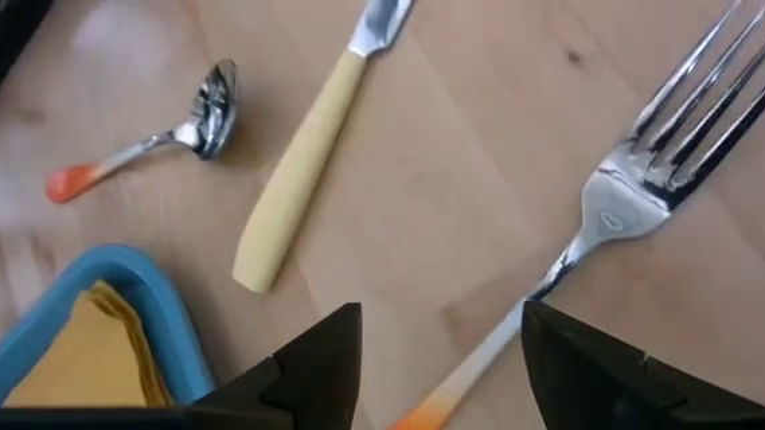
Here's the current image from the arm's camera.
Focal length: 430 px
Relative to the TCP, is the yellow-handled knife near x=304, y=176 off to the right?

no

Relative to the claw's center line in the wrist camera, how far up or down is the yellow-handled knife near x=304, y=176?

up: 2 cm

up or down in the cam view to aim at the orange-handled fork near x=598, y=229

up

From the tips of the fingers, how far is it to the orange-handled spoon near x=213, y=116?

15 cm

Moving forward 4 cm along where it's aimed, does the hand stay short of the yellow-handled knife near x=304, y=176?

yes

